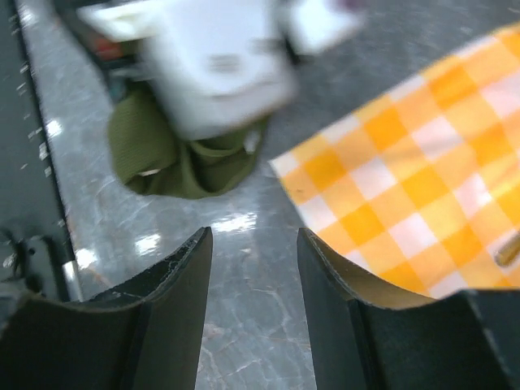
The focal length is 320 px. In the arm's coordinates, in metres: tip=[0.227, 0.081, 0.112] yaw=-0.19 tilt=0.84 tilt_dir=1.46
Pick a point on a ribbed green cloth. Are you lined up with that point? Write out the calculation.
Ribbed green cloth: pixel (197, 170)
Going straight down, the gripper lands at: (268, 218)
Offset right in the picture ≈ -0.055 m
Offset up in the picture ≈ 0.038 m
Picture right, in the arm's axes = (cos(yaw), sin(yaw)) = (cos(-0.19), sin(-0.19)) = (0.982, -0.189)
Picture up, in the arm's axes = (-sin(yaw), cos(yaw)) = (0.189, 0.982)
Move = offset right × picture right + offset up × picture up = -0.055 × (0.982, -0.189) + 0.038 × (0.189, 0.982) = (-0.047, 0.048) m
New position = tip + move = (0.227, 0.081) + (-0.047, 0.048) = (0.180, 0.129) m
Distance to move = √((-0.047)² + 0.048²) = 0.067 m
Lined up (within 0.02 m)? 0.067 ≥ 0.02, so no
